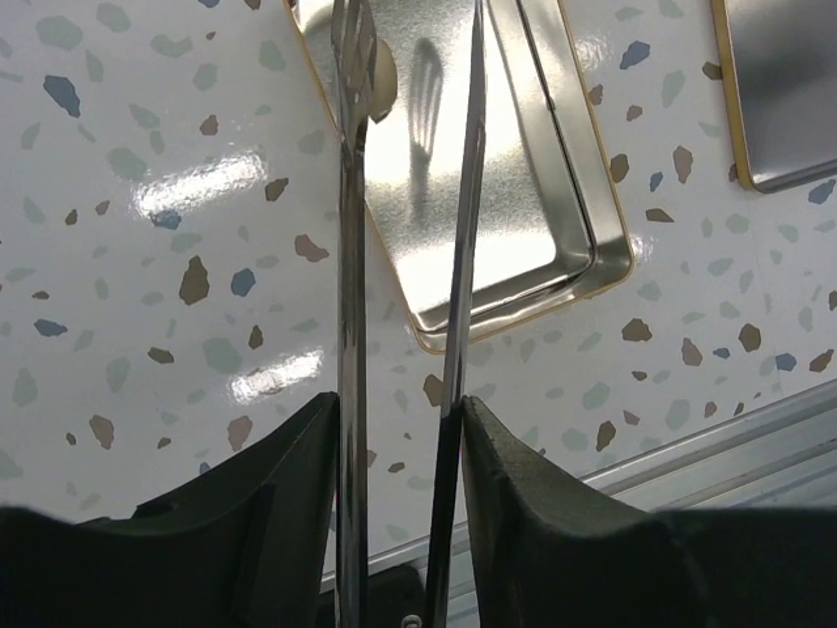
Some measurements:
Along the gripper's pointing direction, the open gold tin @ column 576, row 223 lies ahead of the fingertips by 153 millimeters.
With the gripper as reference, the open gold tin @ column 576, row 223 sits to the right.
